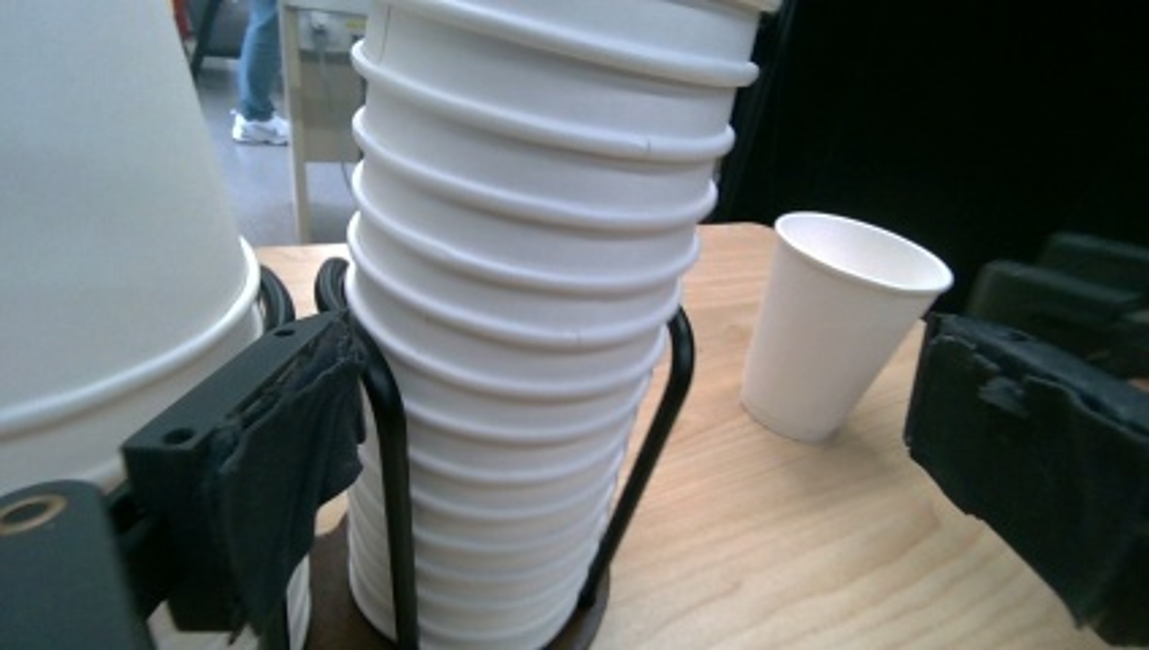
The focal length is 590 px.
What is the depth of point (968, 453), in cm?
8.3
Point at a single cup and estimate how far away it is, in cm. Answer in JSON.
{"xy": [833, 326], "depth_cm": 29.1}
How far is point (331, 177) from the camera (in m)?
2.067
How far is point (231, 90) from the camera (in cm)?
295.2
